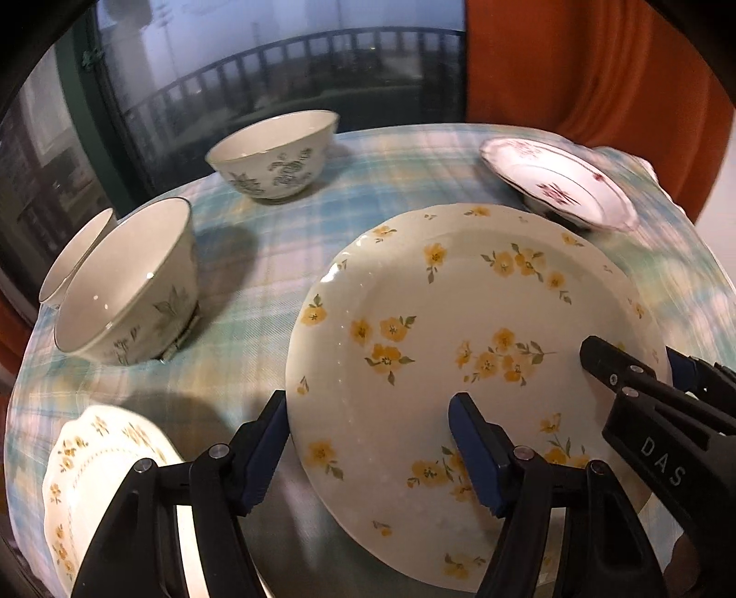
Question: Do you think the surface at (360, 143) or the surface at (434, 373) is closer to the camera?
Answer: surface at (434, 373)

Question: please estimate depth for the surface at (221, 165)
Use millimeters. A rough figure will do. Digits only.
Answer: 179

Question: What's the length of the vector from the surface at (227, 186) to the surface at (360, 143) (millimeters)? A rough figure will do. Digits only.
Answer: 170

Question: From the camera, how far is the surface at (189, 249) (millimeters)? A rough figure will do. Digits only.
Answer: 126

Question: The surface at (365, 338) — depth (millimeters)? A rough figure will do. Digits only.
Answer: 132

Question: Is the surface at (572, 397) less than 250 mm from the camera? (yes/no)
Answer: yes

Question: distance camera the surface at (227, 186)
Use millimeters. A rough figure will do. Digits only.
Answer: 282

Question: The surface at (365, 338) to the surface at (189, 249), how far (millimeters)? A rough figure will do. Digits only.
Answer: 106

